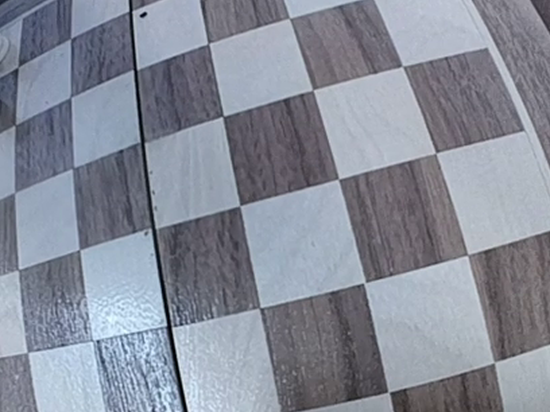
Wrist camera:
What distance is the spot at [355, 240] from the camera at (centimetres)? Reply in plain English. 12.5 centimetres, roughly.
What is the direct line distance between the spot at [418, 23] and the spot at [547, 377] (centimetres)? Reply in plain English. Looks like 11.6 centimetres.
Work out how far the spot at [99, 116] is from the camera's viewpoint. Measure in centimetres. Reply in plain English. Looks like 15.6 centimetres.
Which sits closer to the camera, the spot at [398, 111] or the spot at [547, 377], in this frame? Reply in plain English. The spot at [547, 377], by the look of it.
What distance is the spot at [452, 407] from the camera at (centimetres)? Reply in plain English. Approximately 10.8 centimetres.
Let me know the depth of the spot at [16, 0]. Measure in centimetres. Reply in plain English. That's 19.0 centimetres.
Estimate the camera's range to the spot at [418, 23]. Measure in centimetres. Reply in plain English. It's about 13.9 centimetres away.
